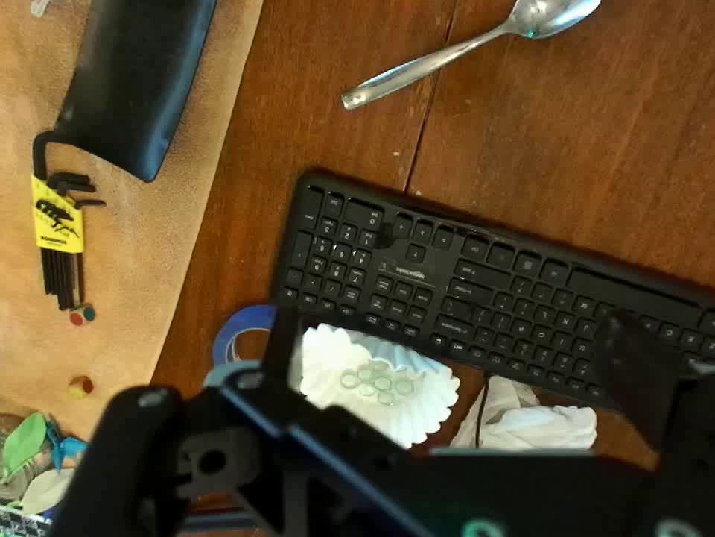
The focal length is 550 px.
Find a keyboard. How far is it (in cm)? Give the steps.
Position in the image: (493, 297)
Opposite edges: (512, 378), (553, 242)
Size in the image = √((553 − 512)² + (378 − 242)²) = 142 px
True size ≈ 13.5 cm
Depth = focal length × true size ÷ size in the image = 550 × 13.5 ÷ 142 = 52.3 cm
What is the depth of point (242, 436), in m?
0.112
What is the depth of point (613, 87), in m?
0.427
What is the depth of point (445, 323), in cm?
51.0
